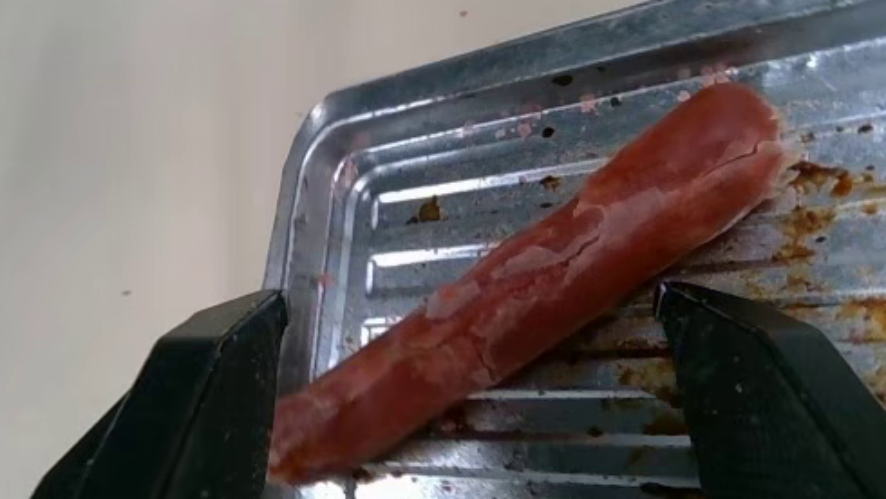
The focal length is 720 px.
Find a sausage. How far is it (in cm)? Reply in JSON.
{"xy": [689, 178], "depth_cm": 9.6}
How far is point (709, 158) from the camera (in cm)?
9.6
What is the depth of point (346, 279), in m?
0.14
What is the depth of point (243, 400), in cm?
7.9
